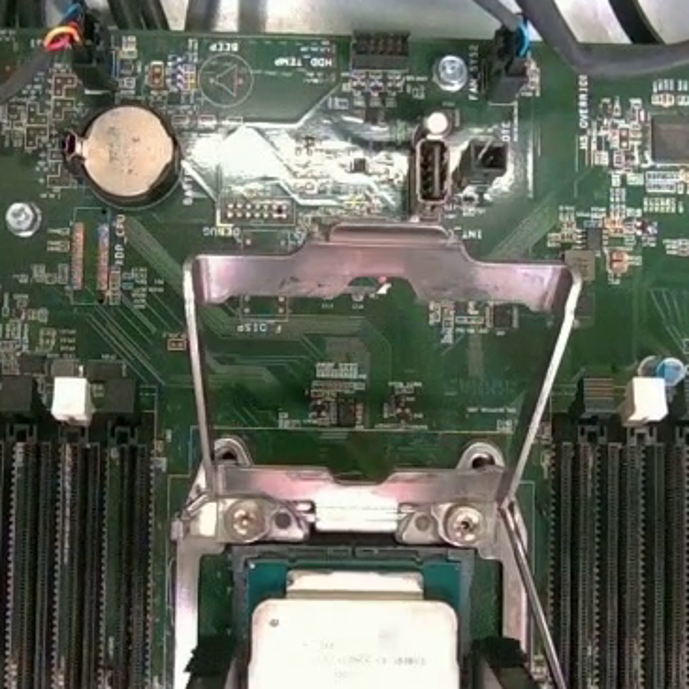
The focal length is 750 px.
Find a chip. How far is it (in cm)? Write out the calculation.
Position in the image: (676, 140)
Edge pixels: (675, 115), (675, 164)
Size in the image = 164 - 115 = 49 px
True size ≈ 1.1 cm
Distance = focal length * true size / size in the image = 750 * 1.1 / 49 = 16.8 cm
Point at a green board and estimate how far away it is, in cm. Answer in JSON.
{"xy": [362, 384], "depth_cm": 16.4}
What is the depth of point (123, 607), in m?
0.159
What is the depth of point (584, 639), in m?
0.160
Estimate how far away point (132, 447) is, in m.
0.160
